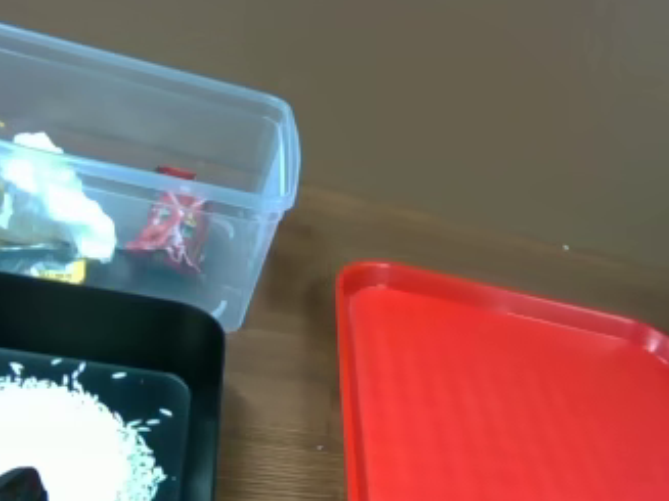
> farther from camera: the surface at (156, 232) or the surface at (637, 438)?
The surface at (637, 438).
> farther from camera: the surface at (483, 344) or the surface at (240, 252)?
The surface at (483, 344).
> farther from camera: the surface at (191, 41) or the surface at (631, 187)?
The surface at (631, 187).
> Determine whether the surface at (103, 407) is located at a distance greater than 20cm from the camera. Return a boolean.
True
> Please determine how far apart the surface at (631, 187) and the surface at (240, 252) are. (Unit: centimeters) No need to be exact.
46cm.
> Between the surface at (156, 232) and the surface at (191, 41), how far is it in centimeters? No need to be exact.
26cm.
